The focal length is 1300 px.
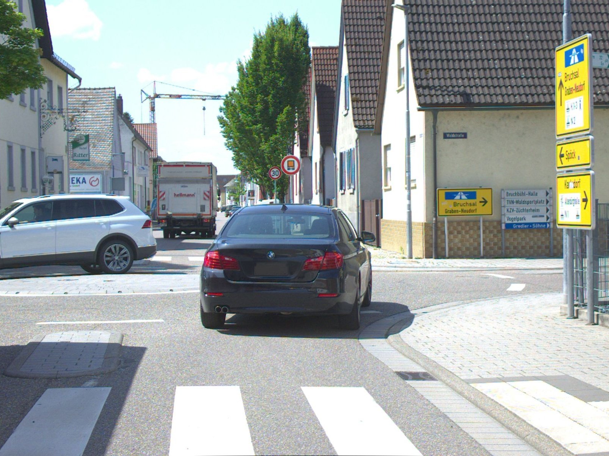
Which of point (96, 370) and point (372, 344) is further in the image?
point (372, 344)

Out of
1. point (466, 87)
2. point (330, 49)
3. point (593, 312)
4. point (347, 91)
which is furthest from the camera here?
point (330, 49)

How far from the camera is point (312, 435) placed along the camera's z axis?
8.54m

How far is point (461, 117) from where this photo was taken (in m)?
32.5

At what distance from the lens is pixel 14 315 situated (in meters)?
17.5

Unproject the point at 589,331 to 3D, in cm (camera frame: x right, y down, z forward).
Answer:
(319, 115, 1464)

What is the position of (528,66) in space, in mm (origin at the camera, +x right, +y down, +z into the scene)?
(5717, -4096, 33293)

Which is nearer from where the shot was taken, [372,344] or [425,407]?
[425,407]

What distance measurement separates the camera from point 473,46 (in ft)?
111

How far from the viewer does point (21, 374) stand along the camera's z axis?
37.0 feet

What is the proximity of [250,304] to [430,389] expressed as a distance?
3.90 meters

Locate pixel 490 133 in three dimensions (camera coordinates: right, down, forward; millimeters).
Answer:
(4646, -2348, 32557)

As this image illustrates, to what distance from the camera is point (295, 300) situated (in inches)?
557

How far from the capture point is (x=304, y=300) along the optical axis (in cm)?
1419

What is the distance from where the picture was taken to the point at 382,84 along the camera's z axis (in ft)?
156

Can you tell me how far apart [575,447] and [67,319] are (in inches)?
396

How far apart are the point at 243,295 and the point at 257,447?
6.30m

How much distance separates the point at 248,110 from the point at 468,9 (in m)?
26.7

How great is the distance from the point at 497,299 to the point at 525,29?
16137mm

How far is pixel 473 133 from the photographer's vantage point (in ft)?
107

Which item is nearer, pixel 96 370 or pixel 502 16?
pixel 96 370

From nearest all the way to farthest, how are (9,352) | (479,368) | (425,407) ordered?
1. (425,407)
2. (479,368)
3. (9,352)

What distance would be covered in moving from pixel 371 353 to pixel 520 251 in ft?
65.3
